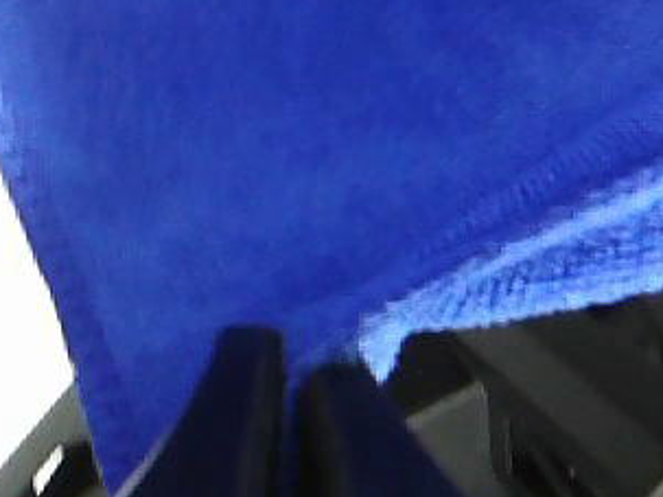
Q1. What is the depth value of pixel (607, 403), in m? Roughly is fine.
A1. 0.25 m

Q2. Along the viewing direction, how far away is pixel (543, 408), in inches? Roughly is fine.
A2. 10 in

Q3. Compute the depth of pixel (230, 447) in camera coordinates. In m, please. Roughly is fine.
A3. 0.09 m

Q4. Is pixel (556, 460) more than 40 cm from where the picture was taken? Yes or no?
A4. no

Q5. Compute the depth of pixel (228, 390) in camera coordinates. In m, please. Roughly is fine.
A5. 0.10 m

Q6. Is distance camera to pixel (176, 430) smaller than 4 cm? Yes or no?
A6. no

